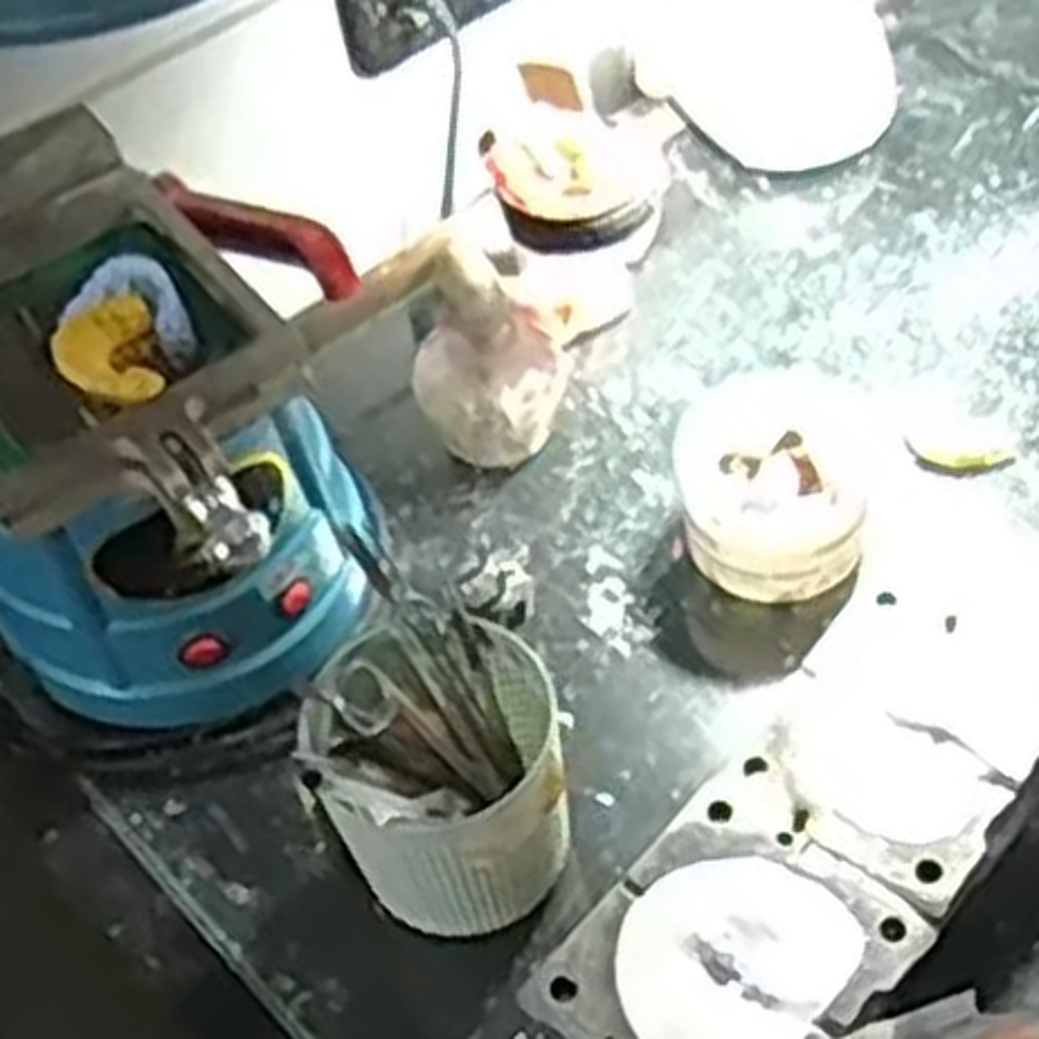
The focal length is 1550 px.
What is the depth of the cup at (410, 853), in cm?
63.7
